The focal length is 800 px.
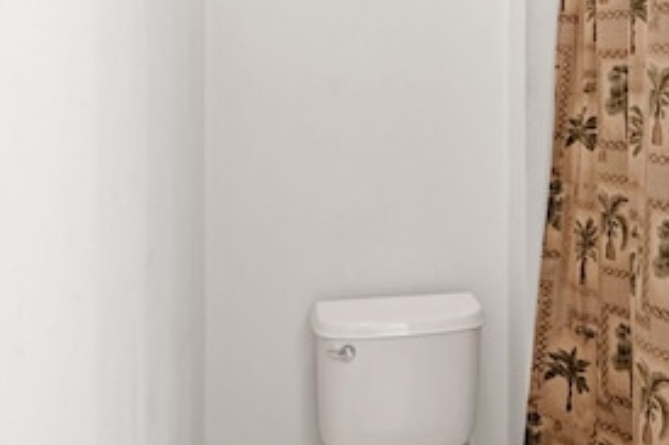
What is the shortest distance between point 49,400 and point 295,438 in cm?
169

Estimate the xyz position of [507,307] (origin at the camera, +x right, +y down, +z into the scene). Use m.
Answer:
(0.49, 0.24, 2.20)

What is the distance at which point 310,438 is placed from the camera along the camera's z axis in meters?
2.21

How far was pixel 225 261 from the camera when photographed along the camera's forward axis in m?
2.16

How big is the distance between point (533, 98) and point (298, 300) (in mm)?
817

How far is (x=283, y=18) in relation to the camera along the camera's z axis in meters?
2.14

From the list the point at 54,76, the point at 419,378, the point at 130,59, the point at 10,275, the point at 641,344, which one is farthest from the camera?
the point at 419,378

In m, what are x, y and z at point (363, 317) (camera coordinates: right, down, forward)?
(0.08, 0.23, 2.01)

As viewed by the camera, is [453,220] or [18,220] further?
[453,220]

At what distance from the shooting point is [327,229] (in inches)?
85.7

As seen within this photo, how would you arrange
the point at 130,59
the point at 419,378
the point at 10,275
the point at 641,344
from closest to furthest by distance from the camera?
the point at 10,275 → the point at 130,59 → the point at 641,344 → the point at 419,378

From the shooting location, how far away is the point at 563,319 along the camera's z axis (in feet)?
6.45

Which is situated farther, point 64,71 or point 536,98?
point 536,98

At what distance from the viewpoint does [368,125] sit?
7.11 feet

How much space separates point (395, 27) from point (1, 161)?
177cm

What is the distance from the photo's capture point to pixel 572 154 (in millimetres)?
1936

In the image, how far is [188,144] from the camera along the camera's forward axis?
1652 mm

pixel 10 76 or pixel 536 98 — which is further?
pixel 536 98

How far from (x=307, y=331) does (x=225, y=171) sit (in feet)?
1.54

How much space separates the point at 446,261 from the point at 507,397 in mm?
415

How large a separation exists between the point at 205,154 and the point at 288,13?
0.42 metres

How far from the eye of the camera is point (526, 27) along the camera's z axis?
2.03 m

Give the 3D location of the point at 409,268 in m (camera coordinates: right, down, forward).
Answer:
(0.21, 0.13, 2.18)
